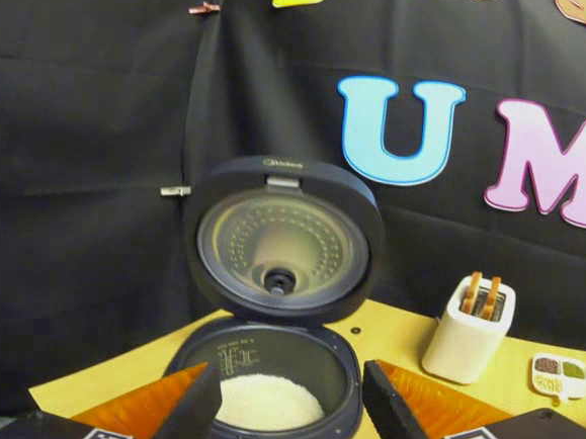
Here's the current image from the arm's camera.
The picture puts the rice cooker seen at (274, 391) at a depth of 416mm.
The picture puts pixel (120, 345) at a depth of 900mm.
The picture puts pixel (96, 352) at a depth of 819mm.
